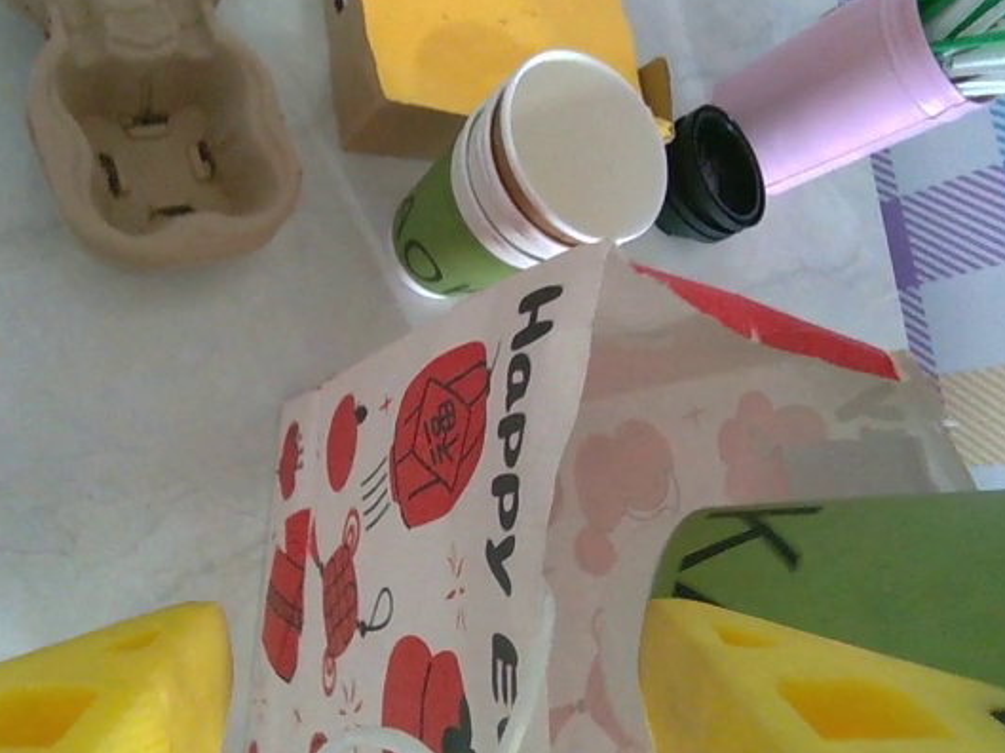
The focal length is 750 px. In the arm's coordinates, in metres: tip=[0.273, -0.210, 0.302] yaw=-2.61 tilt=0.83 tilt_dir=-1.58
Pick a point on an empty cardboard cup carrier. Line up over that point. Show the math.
Empty cardboard cup carrier: pixel (145, 92)
Spot straight below the gripper: (115, 566)
Error right in the picture ≈ -0.012 m (measured parallel to the ground, though from here the point appears right of the landing spot)
Error up in the picture ≈ 0.211 m
Picture right, in the arm's axes = (cos(yaw), sin(yaw)) = (cos(-2.61), sin(-2.61)) = (-0.862, -0.507)
Picture up, in the arm's axes = (-sin(yaw), cos(yaw)) = (0.507, -0.862)
Move = error right × picture right + error up × picture up = -0.012 × (-0.862, -0.507) + 0.211 × (0.507, -0.862) = (0.117, -0.176) m
Target = tip + move = (0.273, -0.210) + (0.117, -0.176) = (0.390, -0.386) m
Length of the move = √(0.117² + (-0.176)²) = 0.211 m
Lined up to begin with (within 0.02 m)? 0.211 ≥ 0.02, so no
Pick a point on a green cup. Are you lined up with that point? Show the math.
Green cup: pixel (895, 567)
Spot straight below the gripper: (115, 566)
Error right in the picture ≈ 0.098 m
Error up in the picture ≈ 0.006 m
Picture right, in the arm's axes = (cos(yaw), sin(yaw)) = (cos(-2.61), sin(-2.61)) = (-0.862, -0.507)
Picture up, in the arm's axes = (-sin(yaw), cos(yaw)) = (0.507, -0.862)
Move = error right × picture right + error up × picture up = 0.098 × (-0.862, -0.507) + 0.006 × (0.507, -0.862) = (-0.081, -0.055) m
Target = tip + move = (0.273, -0.210) + (-0.081, -0.055) = (0.192, -0.265) m
Length of the move = √((-0.081)² + (-0.055)²) = 0.098 m
Lined up (within 0.02 m)? 0.098 ≥ 0.02, so no
